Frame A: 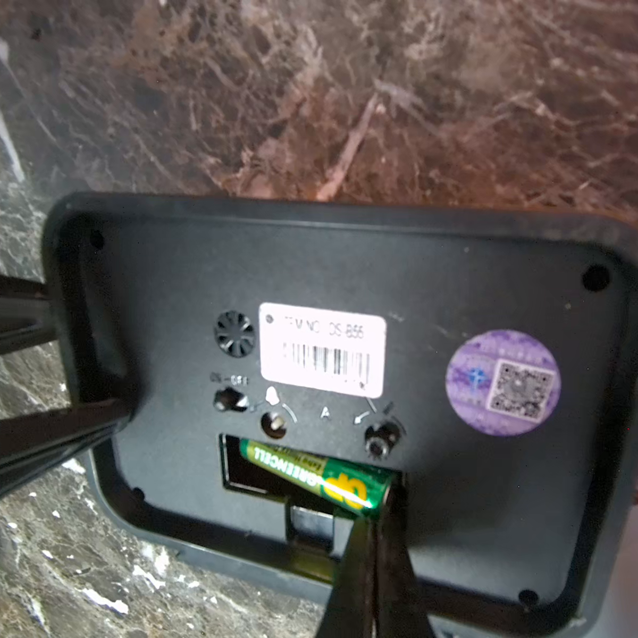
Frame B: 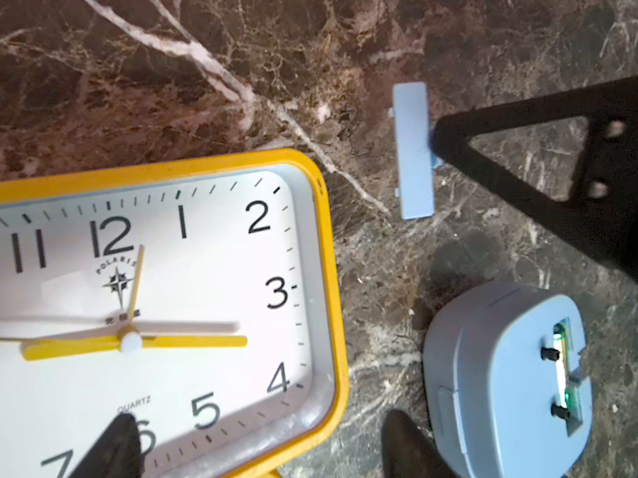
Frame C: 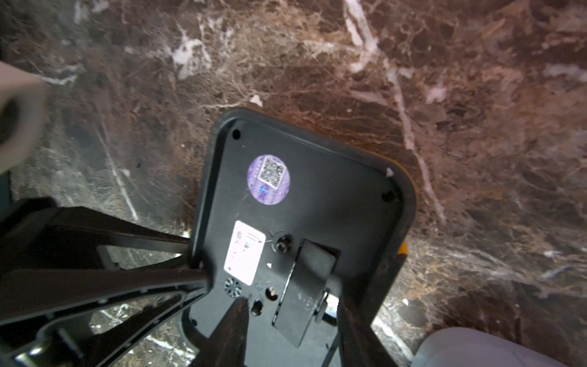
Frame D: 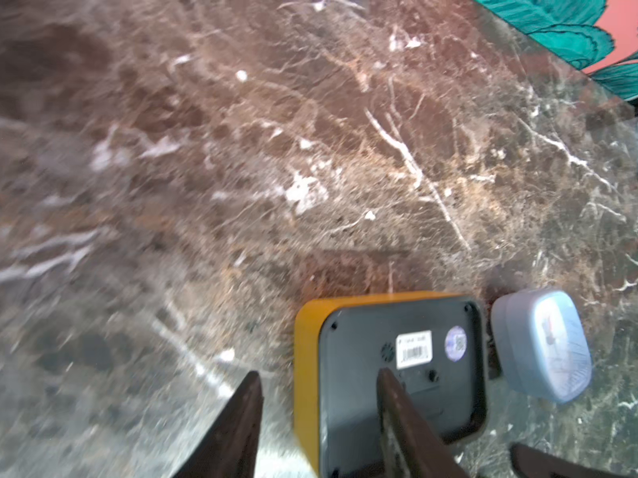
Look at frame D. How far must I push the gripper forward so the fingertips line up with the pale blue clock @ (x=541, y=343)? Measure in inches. 4.3 inches.
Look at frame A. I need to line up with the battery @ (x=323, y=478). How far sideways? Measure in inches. 0.5 inches to the left or so.
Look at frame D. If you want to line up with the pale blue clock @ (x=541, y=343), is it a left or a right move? For the pale blue clock @ (x=541, y=343), it's right.
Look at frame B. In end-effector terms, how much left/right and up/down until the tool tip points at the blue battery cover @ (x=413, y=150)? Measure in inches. Move the gripper 2.7 inches to the right and 0.5 inches up.
